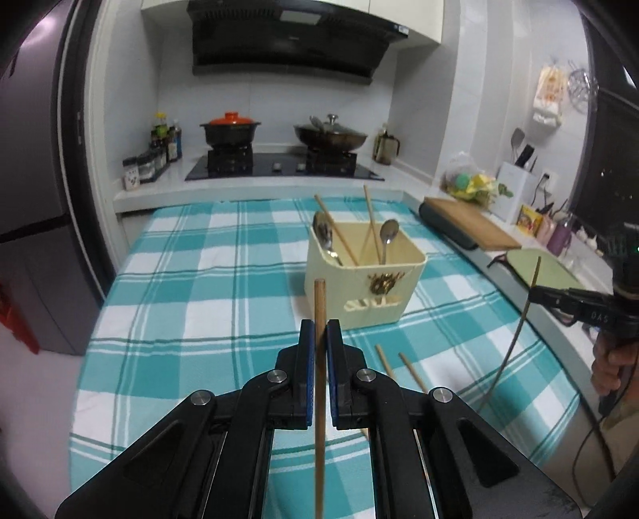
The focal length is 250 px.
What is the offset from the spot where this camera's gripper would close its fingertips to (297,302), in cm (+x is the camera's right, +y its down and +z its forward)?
(-3.3, 2.9, 28.2)

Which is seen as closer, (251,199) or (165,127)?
(251,199)

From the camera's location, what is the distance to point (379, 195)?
843 mm

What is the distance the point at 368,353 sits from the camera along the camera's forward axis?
1.116 feet

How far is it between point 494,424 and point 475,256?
448 mm

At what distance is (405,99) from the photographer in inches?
40.73

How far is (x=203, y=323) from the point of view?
0.35 metres

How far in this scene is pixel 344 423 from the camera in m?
0.07

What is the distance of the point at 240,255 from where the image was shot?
1.637 ft

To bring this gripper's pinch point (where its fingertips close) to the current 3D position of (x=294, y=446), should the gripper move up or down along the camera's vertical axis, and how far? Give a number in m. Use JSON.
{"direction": "down", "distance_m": 0.168}

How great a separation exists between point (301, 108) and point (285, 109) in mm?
83

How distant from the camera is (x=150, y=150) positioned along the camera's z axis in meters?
0.74

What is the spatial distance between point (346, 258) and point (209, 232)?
34.8 cm

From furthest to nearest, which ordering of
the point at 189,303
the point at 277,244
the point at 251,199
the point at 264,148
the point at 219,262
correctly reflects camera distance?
the point at 264,148 > the point at 251,199 > the point at 277,244 > the point at 219,262 > the point at 189,303

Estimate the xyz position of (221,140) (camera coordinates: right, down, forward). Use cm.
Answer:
(-36.4, -46.8, 80.0)

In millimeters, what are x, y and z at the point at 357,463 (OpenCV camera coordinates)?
(45, 222, 206)

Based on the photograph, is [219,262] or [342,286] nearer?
[342,286]

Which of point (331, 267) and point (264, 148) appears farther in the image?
point (264, 148)

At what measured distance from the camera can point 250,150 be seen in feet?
2.98

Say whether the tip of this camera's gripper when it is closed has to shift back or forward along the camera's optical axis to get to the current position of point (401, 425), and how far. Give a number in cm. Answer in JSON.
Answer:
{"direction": "back", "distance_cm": 7.4}

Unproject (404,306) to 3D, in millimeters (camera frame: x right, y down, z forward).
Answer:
(141, 68, 378)

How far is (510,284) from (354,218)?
47.7 cm

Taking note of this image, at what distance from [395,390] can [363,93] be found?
1435 millimetres

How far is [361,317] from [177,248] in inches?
16.69

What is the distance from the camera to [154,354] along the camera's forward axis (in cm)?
28.0

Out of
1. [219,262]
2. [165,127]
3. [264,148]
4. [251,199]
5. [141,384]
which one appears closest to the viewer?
[141,384]

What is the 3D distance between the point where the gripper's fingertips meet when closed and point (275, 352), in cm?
22.2
